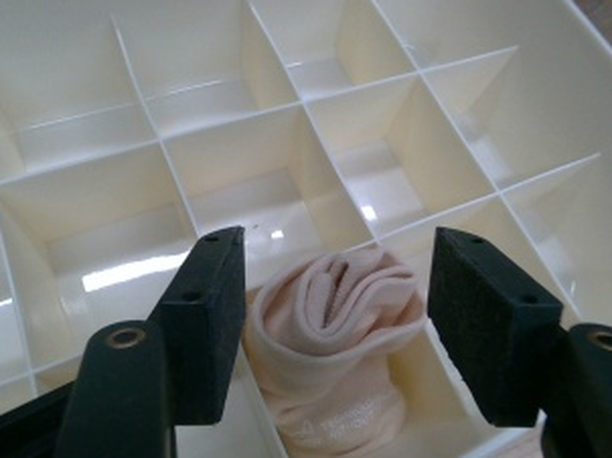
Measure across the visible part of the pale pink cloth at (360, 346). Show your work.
Real size ~ 5.4 cm
Edge pixels: (260, 387), (422, 322)
Size in pixels = sqrt((422 - 260)**2 + (387 - 322)**2) = 175 px
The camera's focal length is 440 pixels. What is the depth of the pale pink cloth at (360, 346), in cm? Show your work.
Depth = focal length * real size / size in pixels = 440 * 5.4 / 175 = 13.6 cm
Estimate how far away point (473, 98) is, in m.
0.235
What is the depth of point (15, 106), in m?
0.192
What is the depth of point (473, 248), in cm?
8.8
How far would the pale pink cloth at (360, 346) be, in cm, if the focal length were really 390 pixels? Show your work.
Depth = focal length * real size / size in pixels = 390 * 5.4 / 175 = 12.0 cm
